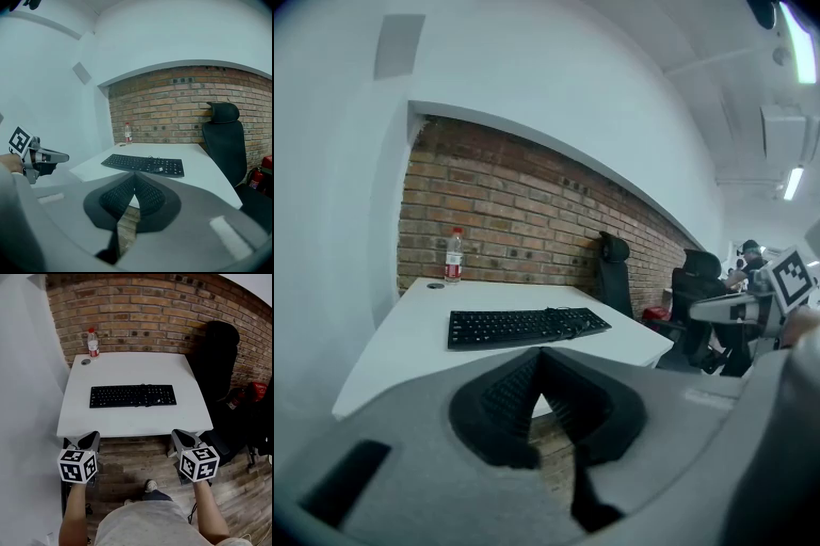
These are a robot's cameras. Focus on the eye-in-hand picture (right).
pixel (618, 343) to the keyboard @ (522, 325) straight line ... 26.7 centimetres
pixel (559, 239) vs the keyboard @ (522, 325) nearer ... The keyboard @ (522, 325)
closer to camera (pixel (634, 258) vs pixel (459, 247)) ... Pixel (459, 247)
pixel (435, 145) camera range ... 45.8 centimetres
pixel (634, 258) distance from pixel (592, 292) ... 50.2 centimetres
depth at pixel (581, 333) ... 40.7 centimetres
